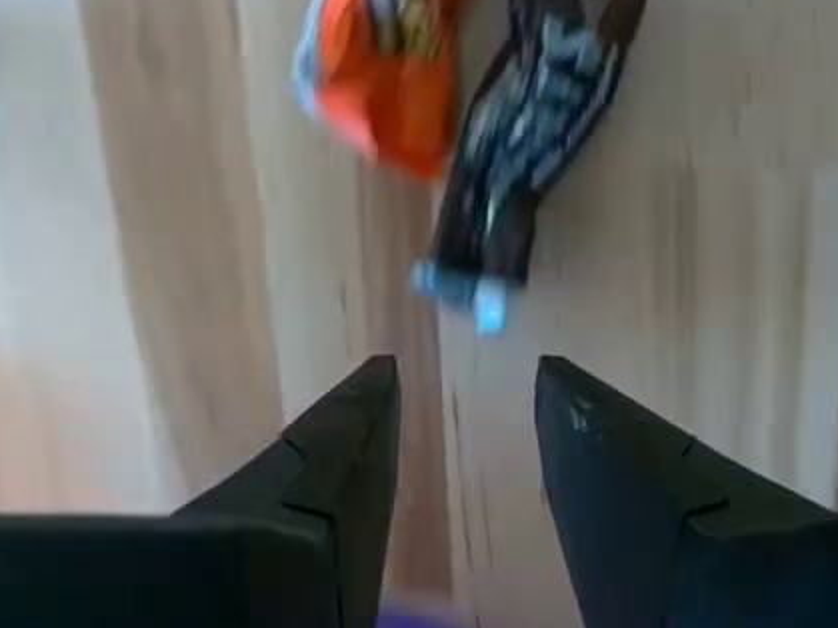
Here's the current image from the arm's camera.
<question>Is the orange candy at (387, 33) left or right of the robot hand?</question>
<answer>Left</answer>
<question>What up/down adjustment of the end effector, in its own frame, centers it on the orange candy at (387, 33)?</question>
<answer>Up by 5.7 centimeters</answer>
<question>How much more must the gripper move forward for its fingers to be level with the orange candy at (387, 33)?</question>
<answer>4.1 centimeters</answer>
